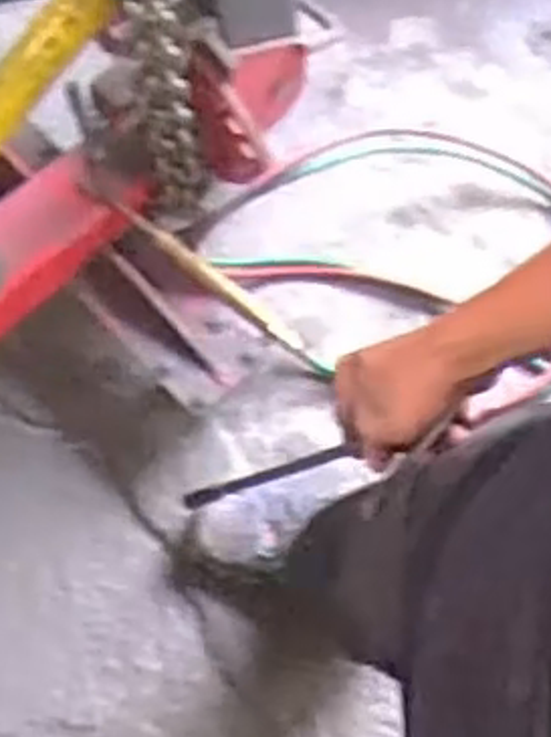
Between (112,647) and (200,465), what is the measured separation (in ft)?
0.76

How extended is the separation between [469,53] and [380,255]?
0.42 meters

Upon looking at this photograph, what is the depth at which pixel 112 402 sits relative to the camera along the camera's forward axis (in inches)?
57.91

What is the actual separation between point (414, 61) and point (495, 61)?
0.392 ft

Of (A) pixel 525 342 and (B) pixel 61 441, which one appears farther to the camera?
(B) pixel 61 441

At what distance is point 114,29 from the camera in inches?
46.15

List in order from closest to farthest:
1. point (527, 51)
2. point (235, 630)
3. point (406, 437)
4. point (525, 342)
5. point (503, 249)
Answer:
point (525, 342) < point (406, 437) < point (235, 630) < point (503, 249) < point (527, 51)

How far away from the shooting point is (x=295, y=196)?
1474mm

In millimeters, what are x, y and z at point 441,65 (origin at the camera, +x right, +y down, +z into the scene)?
(250, -457, 1790)

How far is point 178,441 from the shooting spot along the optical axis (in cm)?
146.7

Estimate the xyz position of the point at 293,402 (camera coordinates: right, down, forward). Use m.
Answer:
(0.022, 0.040, 1.489)

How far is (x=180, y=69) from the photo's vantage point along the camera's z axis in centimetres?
124.5

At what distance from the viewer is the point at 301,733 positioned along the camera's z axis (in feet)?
4.47

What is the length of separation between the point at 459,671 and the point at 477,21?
150.8 cm

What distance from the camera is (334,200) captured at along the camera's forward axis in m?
1.51

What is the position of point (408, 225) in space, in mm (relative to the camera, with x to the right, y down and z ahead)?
(175, -190, 1583)

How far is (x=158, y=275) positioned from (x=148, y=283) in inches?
0.79

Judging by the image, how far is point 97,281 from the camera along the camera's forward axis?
1.42 m

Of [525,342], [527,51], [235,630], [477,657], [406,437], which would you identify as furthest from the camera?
[527,51]

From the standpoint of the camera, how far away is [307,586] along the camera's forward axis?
1.40m

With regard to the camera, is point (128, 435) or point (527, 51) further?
point (527, 51)

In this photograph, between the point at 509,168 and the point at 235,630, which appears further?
the point at 509,168

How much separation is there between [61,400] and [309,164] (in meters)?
0.42
